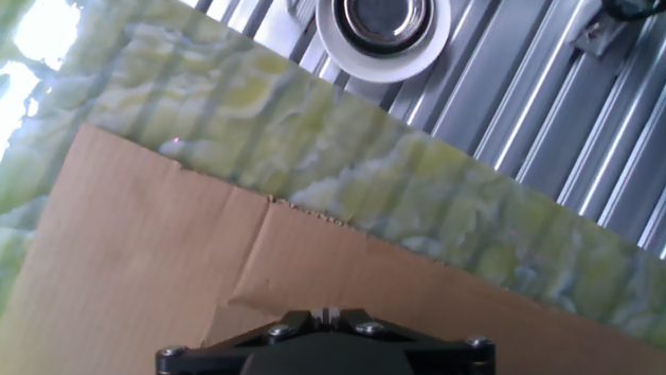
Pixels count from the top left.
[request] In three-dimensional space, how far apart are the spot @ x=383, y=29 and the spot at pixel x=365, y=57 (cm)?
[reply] 2.8 centimeters
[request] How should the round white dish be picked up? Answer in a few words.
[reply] Grip the rim gently, keeping it level.
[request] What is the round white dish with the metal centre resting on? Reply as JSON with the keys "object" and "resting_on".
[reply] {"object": "round white dish", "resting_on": "ridged metal surface"}
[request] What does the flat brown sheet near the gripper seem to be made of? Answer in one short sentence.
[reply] It seems to be made of cardboard.
